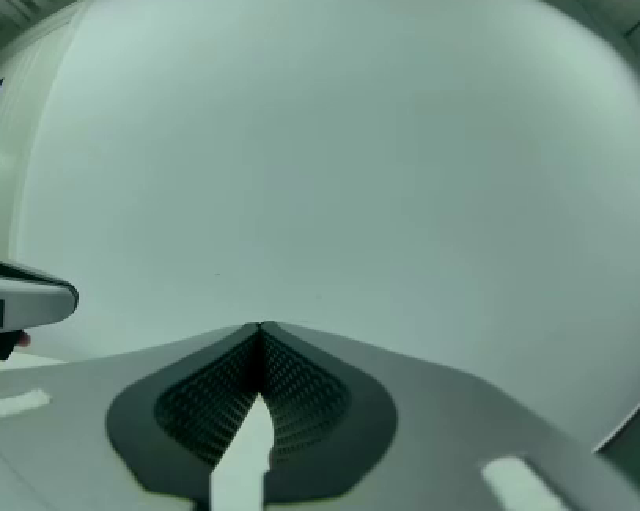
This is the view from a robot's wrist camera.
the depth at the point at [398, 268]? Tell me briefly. Estimated at 0.476m.
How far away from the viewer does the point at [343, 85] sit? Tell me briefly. Around 0.459m.
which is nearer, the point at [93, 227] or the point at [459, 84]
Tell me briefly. The point at [93, 227] is closest.
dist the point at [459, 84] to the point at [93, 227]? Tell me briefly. The distance is about 0.981m.
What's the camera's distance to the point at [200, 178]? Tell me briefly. Close to 0.428m.
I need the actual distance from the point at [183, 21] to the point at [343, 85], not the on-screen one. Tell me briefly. About 0.531m.
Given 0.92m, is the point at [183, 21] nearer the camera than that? Yep
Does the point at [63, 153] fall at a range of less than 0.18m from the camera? Nope
